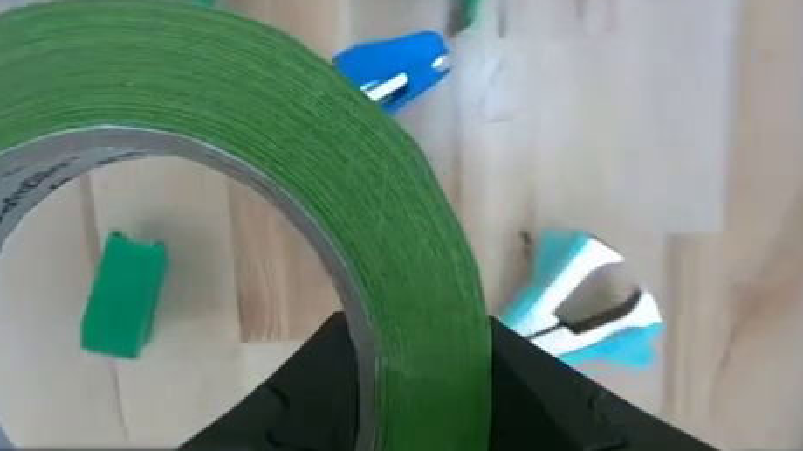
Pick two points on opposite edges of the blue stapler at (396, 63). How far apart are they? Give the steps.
Physical size ~ 2.0 cm
Edge pixels: (381, 40), (418, 95)
Size in the image = sqrt((418 - 381)**2 + (95 - 40)**2) = 66 px
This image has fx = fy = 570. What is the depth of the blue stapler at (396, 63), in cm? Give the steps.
Distance = focal length * physical size / size in the image = 570 * 2.0 / 66 = 17.3 cm
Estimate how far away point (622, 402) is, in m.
0.069
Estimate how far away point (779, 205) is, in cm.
20.4
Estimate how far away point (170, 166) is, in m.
0.185
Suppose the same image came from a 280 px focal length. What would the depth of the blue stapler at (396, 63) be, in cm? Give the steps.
Distance = focal length * physical size / size in the image = 280 * 2.0 / 66 = 8.5 cm
